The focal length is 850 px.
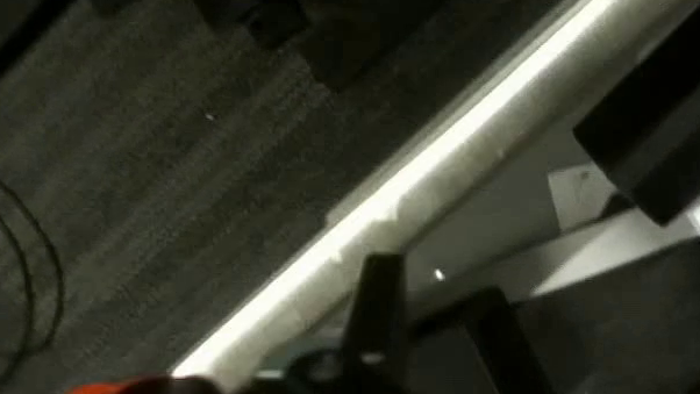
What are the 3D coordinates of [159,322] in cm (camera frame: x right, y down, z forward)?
(-24.8, 16.6, 119.4)

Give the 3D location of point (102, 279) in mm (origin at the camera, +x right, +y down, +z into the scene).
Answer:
(-326, 110, 1214)

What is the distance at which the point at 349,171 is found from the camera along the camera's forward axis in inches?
41.81

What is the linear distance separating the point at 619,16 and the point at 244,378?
0.441ft

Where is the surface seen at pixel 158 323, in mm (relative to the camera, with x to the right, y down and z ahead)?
(-249, 168, 1195)

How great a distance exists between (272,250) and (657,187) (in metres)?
0.915

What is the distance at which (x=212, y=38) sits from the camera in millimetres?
1096

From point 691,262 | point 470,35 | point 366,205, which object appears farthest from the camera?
point 470,35

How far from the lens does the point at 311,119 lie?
1.068 m

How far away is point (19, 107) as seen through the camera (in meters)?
1.216

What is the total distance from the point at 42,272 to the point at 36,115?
0.215 meters

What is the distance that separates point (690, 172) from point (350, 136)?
83.9 cm

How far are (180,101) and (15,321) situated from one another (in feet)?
1.337

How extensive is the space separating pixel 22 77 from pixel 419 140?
109.7cm

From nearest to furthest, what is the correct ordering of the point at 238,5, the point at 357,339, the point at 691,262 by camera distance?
the point at 357,339 < the point at 691,262 < the point at 238,5

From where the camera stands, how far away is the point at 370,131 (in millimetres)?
1043

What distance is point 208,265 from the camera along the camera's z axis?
1.154m

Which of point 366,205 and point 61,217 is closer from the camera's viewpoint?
point 366,205

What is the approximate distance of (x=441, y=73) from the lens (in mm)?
997

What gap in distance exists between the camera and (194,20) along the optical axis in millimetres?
1101

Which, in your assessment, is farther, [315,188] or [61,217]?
[61,217]

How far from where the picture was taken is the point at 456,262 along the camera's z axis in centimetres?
28.7

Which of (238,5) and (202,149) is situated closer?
(238,5)
